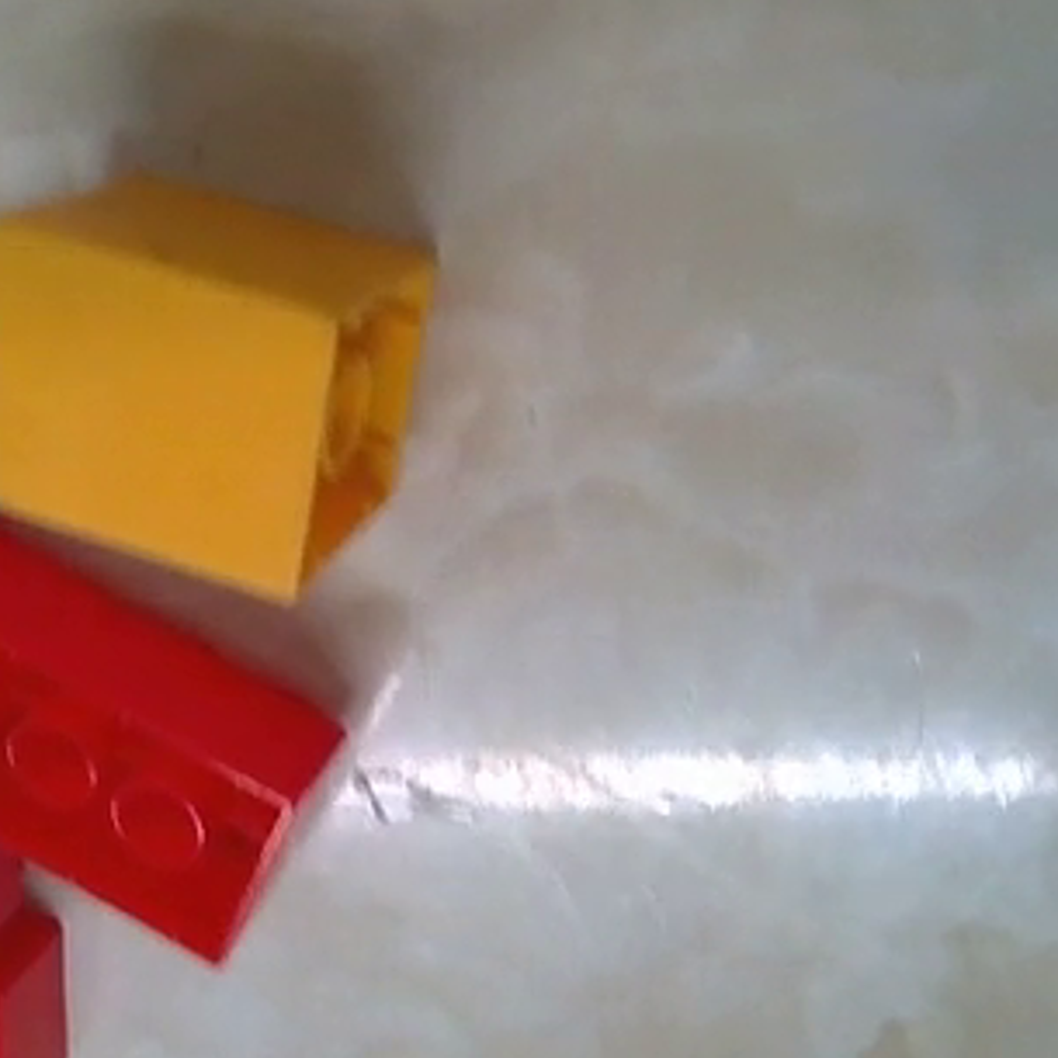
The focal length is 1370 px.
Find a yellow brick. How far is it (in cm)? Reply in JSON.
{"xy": [202, 359], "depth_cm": 13.5}
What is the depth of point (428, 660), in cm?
18.0
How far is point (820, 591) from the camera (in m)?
0.161
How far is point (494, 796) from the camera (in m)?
0.187
